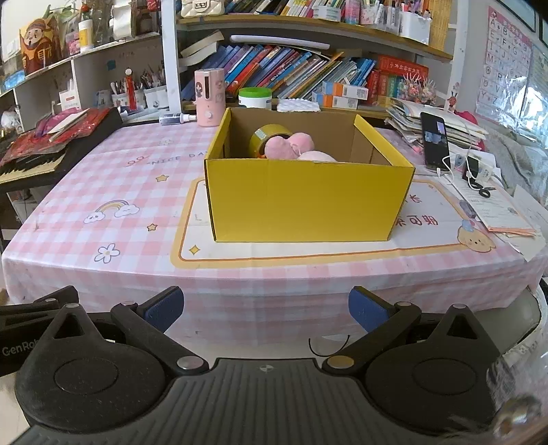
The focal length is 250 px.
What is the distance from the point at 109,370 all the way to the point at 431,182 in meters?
0.612

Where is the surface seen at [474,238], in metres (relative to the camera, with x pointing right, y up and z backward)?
(0.375, -0.019, -0.343)

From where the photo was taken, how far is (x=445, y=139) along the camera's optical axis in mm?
507

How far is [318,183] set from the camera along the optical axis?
266 mm

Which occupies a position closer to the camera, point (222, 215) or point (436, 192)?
point (222, 215)

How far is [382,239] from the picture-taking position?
0.331 meters

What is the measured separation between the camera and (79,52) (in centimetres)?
57.1

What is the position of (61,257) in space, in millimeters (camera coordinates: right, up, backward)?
(-301, -45, -291)

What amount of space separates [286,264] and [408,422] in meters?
0.270

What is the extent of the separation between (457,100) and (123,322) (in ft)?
3.456

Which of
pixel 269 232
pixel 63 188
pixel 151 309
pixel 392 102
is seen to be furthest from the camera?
pixel 392 102

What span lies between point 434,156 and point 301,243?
450mm

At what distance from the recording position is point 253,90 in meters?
0.635

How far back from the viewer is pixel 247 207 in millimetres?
287

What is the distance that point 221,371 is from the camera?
53mm

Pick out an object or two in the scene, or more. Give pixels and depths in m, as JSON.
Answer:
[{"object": "pink checked tablecloth", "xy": [137, 178], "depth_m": 0.452}, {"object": "cream mat", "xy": [343, 250], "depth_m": 0.320}, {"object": "yellow box", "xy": [308, 199], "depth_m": 0.280}]

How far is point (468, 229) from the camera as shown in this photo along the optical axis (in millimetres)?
361

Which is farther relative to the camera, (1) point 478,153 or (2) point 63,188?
(1) point 478,153
